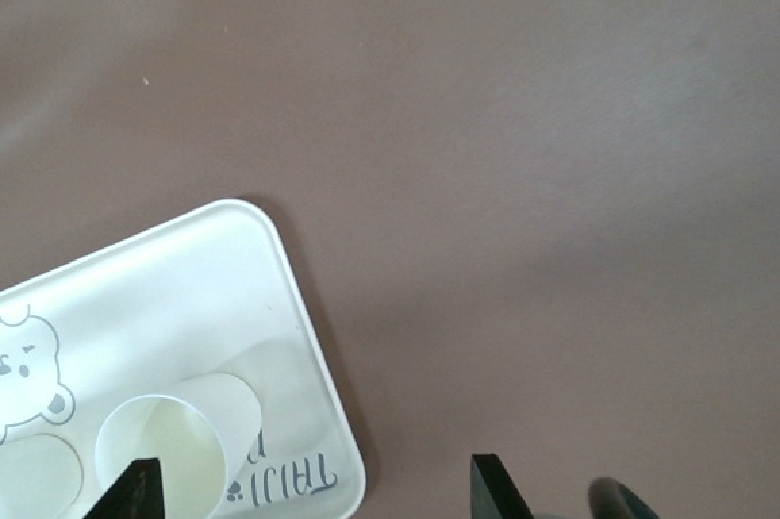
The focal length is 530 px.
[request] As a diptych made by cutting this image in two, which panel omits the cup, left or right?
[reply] Right.
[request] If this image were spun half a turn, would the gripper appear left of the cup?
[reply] Yes.
